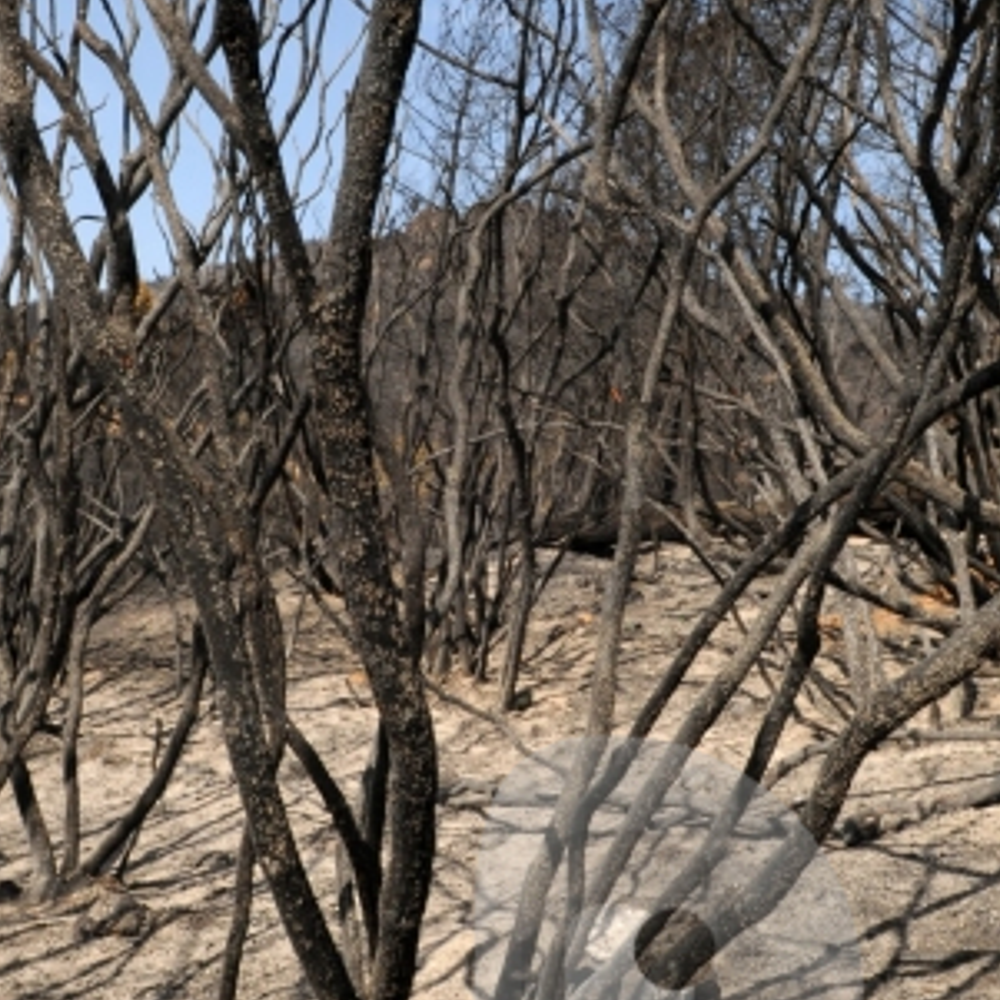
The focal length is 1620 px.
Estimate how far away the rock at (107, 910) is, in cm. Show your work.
Edge pixels: (75, 920), (152, 919)
True size ≈ 14.9 cm
Size in pixels = sqrt((152 - 75)^2 + (920 - 919)^2) = 77 px
Distance from the camera = focal length * true size / size in pixels = 1620 * 14.9 / 77 = 313.5 cm
